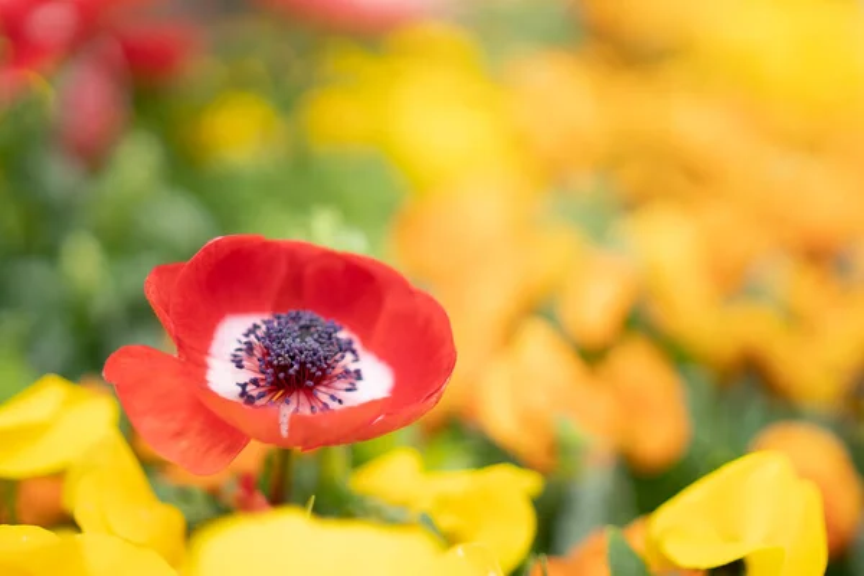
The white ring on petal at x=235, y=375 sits 279 mm from the camera.
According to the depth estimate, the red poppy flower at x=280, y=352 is 275 mm from the camera.
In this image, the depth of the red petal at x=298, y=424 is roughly 242 mm.
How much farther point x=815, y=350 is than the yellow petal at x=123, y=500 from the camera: 151 mm.
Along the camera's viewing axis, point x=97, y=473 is 267 mm out.
